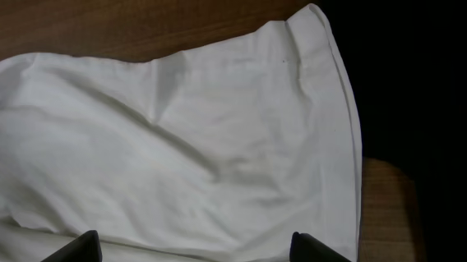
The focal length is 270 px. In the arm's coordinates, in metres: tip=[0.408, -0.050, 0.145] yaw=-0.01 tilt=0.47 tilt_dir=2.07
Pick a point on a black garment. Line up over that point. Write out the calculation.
Black garment: at (399, 37)
Where the gripper would land: (242, 181)
Error right in the image ≈ 0.120 m
Error up in the image ≈ 0.116 m
Image right, in the arm's axes = (cos(yaw), sin(yaw)) = (cos(-0.01), sin(-0.01)) = (1.000, -0.010)
Image up, in the arm's axes = (-sin(yaw), cos(yaw)) = (0.010, 1.000)
Move = error right × image right + error up × image up = 0.120 × (1.000, -0.010) + 0.116 × (0.010, 1.000) = (0.121, 0.115) m
Goal = tip + move = (0.408, -0.050) + (0.121, 0.115) = (0.529, 0.065) m
Distance to move = √(0.121² + 0.115²) = 0.167 m
Lined up before moving (within 0.02 m)? 0.167 ≥ 0.02, so no
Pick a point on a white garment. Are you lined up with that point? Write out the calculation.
White garment: at (184, 152)
Where the gripper would land: (242, 181)
Error right in the image ≈ -0.057 m
Error up in the image ≈ 0.025 m
Image right, in the arm's axes = (cos(yaw), sin(yaw)) = (cos(-0.01), sin(-0.01)) = (1.000, -0.010)
Image up, in the arm's axes = (-sin(yaw), cos(yaw)) = (0.010, 1.000)
Move = error right × image right + error up × image up = -0.057 × (1.000, -0.010) + 0.025 × (0.010, 1.000) = (-0.057, 0.026) m
Goal = tip + move = (0.408, -0.050) + (-0.057, 0.026) = (0.351, -0.024) m
Distance to move = √((-0.057)² + 0.026²) = 0.063 m
Lined up (within 0.02 m)? 0.063 ≥ 0.02, so no
